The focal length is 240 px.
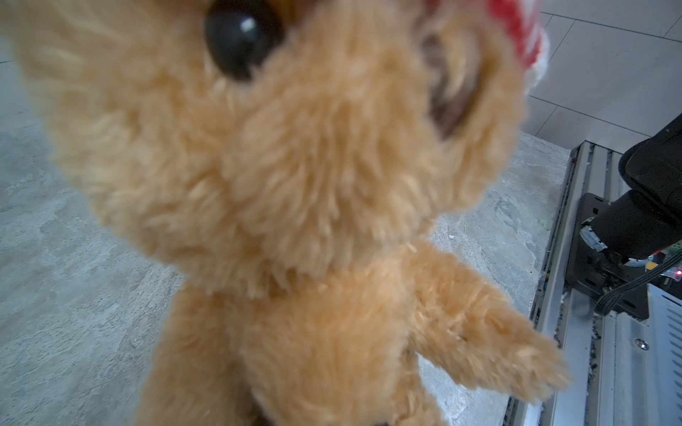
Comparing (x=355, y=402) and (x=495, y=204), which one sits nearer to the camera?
(x=355, y=402)

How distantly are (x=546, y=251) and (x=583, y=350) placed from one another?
0.119 meters

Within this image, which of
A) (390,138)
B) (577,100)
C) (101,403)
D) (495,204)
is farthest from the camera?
(577,100)

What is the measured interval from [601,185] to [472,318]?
513mm

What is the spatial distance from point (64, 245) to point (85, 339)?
0.122 metres

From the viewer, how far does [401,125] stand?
0.050 meters

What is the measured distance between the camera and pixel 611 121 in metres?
0.473

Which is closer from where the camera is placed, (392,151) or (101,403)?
(392,151)

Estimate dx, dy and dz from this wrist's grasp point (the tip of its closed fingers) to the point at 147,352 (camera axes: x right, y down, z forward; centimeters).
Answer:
(-15.5, 5.0, 11.0)

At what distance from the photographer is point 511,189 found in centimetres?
38.9

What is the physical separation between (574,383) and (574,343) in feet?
0.141

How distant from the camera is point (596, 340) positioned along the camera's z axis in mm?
244

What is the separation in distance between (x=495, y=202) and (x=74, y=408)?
0.511 metres

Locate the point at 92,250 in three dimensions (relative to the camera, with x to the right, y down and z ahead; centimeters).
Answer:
(-26.0, 2.4, 26.1)

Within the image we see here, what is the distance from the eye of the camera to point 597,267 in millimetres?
281

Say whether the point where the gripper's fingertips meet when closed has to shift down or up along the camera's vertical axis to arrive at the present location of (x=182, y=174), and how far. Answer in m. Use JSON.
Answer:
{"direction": "up", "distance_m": 0.062}

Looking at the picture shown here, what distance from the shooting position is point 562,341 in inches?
9.29

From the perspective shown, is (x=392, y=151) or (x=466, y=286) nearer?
(x=392, y=151)

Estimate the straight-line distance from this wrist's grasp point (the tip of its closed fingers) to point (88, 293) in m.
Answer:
0.272

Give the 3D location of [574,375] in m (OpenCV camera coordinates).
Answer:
(0.225, 0.127, 0.217)

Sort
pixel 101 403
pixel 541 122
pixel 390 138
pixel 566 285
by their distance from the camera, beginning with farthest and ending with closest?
pixel 541 122, pixel 566 285, pixel 101 403, pixel 390 138

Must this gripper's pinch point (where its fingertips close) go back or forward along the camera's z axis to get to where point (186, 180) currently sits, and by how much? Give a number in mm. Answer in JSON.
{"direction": "back", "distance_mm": 39}

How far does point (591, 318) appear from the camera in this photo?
0.254 metres

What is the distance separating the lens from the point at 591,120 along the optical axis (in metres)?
0.488

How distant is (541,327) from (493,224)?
135 millimetres

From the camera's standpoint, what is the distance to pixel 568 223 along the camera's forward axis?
1.102 ft

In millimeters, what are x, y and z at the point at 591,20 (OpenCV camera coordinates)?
(476, -350, 434)
